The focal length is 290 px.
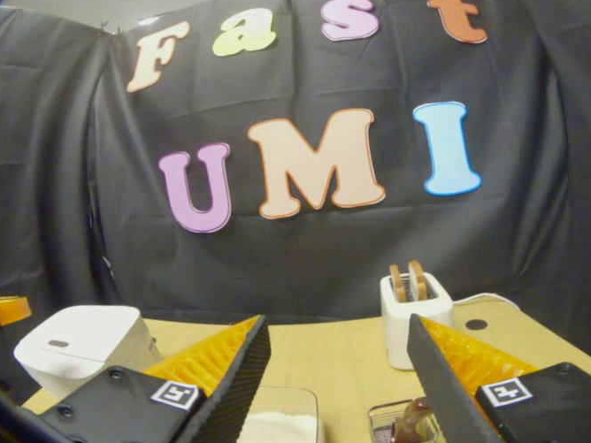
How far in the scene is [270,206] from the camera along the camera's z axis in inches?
31.41

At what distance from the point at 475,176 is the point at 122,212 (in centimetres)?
113.0

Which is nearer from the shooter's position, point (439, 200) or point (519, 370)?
point (519, 370)

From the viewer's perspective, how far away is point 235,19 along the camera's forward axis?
2.549 ft

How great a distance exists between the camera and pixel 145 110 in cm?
83.3

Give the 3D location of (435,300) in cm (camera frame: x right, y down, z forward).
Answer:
(25.7, 17.2, 46.6)

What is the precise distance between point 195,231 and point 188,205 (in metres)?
0.091

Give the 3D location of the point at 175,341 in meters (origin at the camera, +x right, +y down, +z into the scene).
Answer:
(-0.348, 0.379, 0.681)

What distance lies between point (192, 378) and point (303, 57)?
3.109 ft

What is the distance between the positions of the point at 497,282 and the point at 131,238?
119.6 cm

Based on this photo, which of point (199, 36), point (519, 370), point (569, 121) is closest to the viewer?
point (519, 370)

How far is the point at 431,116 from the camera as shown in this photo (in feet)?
2.329

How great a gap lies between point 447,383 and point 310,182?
2.401 ft

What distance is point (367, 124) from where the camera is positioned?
2.466 feet

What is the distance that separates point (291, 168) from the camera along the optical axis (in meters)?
0.787

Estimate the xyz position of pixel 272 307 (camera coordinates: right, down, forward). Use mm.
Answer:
(-76, 299, 839)

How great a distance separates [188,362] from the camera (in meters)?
0.101

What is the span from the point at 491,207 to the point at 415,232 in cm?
25.4

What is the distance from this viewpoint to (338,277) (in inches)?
31.73

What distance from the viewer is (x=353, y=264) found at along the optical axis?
2.613 ft

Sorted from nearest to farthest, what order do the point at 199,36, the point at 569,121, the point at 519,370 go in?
1. the point at 519,370
2. the point at 569,121
3. the point at 199,36

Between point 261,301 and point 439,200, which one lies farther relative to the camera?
point 261,301
